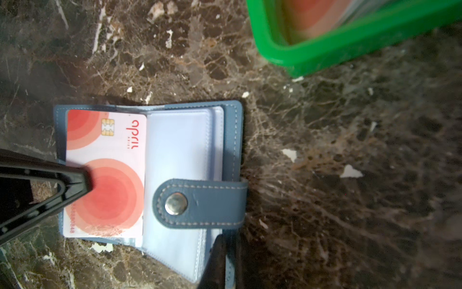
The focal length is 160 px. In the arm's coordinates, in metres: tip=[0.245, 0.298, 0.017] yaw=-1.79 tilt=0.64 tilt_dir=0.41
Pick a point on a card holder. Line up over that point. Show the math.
Card holder: at (214, 192)
Where the gripper would land: (229, 241)
Gap right in the image ≈ 0.001 m
Gap up in the image ≈ 0.031 m
Image right, in the arm's axes = (cos(yaw), sin(yaw)) = (cos(-1.79), sin(-1.79)) = (-0.217, -0.976)
Image up, in the arm's axes = (-sin(yaw), cos(yaw)) = (0.976, -0.217)
Move = gap right × image right + gap up × image up = 0.001 × (-0.217, -0.976) + 0.031 × (0.976, -0.217) = (0.030, -0.008) m
New position = tip + move = (0.245, 0.298) + (0.030, -0.008) = (0.275, 0.290) m
Distance to move = √(0.030² + (-0.008)²) = 0.031 m
Lined up to begin with (within 0.02 m)? 0.031 ≥ 0.02, so no
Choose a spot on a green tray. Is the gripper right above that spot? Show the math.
Green tray: at (381, 24)
Where the gripper would land: (229, 241)
Gap right in the image ≈ 0.057 m
Gap up in the image ≈ 0.079 m
Image right, in the arm's axes = (cos(yaw), sin(yaw)) = (cos(-1.79), sin(-1.79)) = (-0.217, -0.976)
Image up, in the arm's axes = (-sin(yaw), cos(yaw)) = (0.976, -0.217)
Move = gap right × image right + gap up × image up = 0.057 × (-0.217, -0.976) + 0.079 × (0.976, -0.217) = (0.065, -0.073) m
New position = tip + move = (0.245, 0.298) + (0.065, -0.073) = (0.310, 0.225) m
Distance to move = √(0.065² + (-0.073)²) = 0.098 m
Lined up (within 0.02 m)? 0.098 ≥ 0.02, so no
